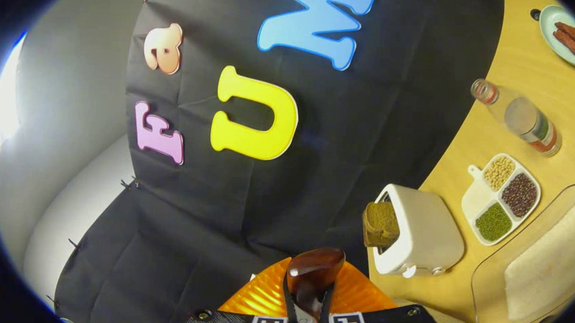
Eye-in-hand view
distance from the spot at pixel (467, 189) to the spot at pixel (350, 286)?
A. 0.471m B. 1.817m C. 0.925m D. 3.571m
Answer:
A.
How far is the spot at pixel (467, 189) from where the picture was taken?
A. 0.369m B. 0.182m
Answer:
A.
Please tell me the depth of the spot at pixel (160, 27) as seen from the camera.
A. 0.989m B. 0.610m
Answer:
B.
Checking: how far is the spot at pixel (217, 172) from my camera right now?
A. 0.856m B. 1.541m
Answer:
A.
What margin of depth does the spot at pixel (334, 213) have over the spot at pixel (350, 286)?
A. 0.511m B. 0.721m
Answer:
B.
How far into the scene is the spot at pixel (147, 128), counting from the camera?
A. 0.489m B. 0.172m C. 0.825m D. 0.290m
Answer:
C.
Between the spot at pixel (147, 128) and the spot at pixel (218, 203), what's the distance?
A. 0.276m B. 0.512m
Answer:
B.
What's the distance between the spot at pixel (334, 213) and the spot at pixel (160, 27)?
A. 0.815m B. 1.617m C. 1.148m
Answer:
C.
